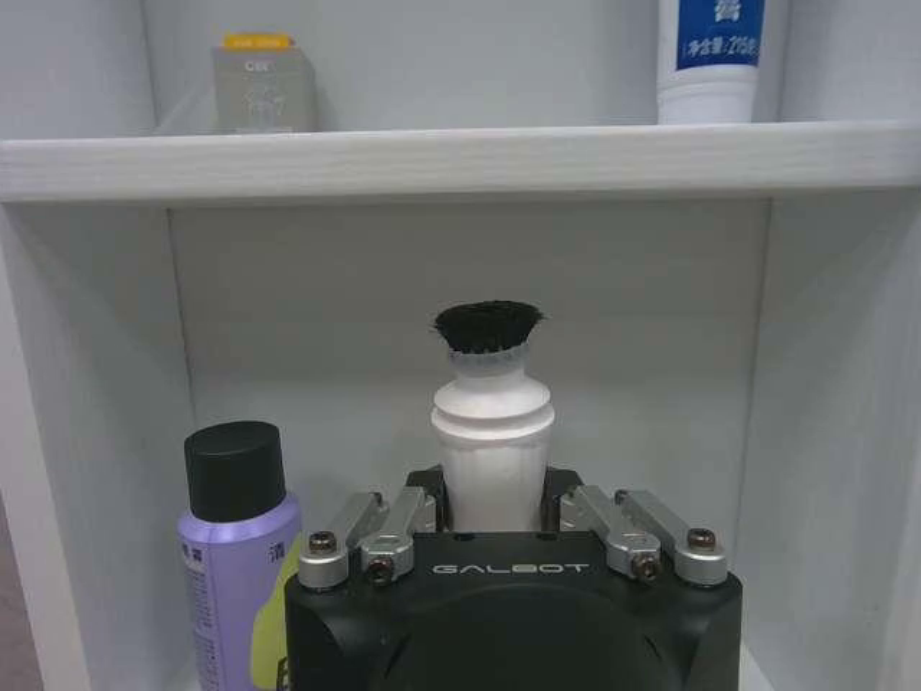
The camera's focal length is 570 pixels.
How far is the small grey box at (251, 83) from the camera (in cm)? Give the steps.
Actual span ~ 3.5 cm
Edge pixels: (215, 83), (314, 83)
Span in pixels = 314 - 215 = 99 px
Depth = focal length * actual span / span in pixels = 570 * 3.5 / 99 = 20.2 cm
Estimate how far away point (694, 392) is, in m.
0.268
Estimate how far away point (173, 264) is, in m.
0.254
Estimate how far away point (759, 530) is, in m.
0.255
